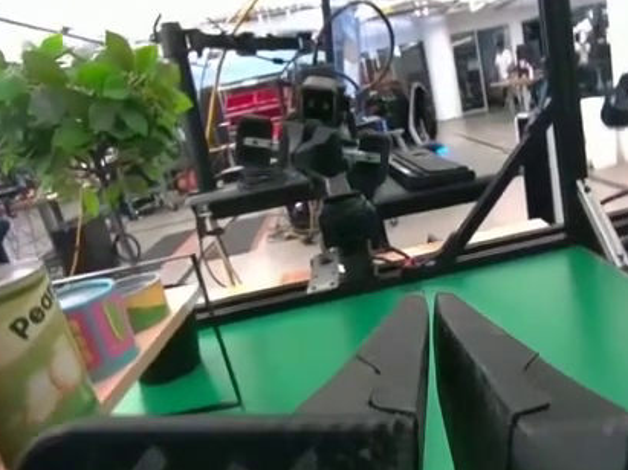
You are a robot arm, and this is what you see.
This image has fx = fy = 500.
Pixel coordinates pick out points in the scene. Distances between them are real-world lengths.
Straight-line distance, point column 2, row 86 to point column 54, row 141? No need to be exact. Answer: ~0.06 meters.
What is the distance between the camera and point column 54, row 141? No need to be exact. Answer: ~0.53 meters.
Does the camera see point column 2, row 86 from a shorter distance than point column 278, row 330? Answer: Yes.
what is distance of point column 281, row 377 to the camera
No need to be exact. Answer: ~0.60 meters.
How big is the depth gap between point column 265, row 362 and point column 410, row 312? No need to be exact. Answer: ~0.56 meters.
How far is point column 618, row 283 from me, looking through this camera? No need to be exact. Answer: ~0.61 meters.
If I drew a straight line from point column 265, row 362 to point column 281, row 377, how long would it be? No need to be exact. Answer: ~0.05 meters.
